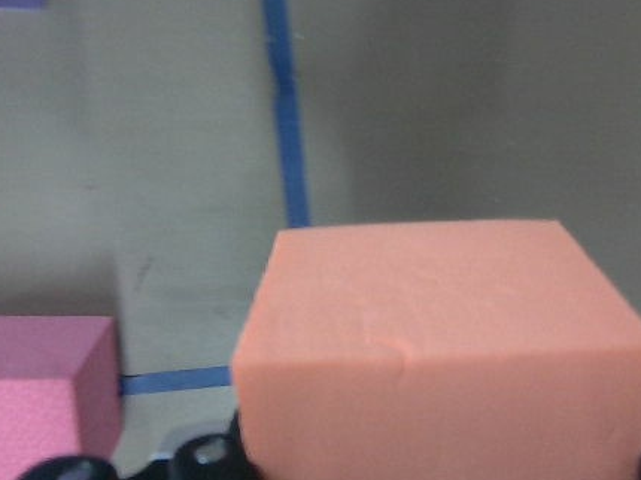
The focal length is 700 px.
- what depth is the spot at (544, 209) at
Measure in cm.
- 31.0 cm
- Straight-line distance, the spot at (376, 52) to the spot at (278, 140) in cm?
- 5.6 cm
- Tell me the distance from the camera to the spot at (553, 361). Measure in cm.
- 10.6 cm
- What depth would a depth sensor at the camera report for the spot at (573, 330) in cm?
- 11.0 cm
- I'd like the distance from the camera to the spot at (553, 362). Measure in cm.
- 10.6 cm
- Quick one: how much further out is the spot at (278, 140) than the spot at (458, 231) in cm?
- 15.2 cm
- Please determine how far apart the spot at (573, 330) and the spot at (553, 362) are. Measure in cm.
- 0.8 cm
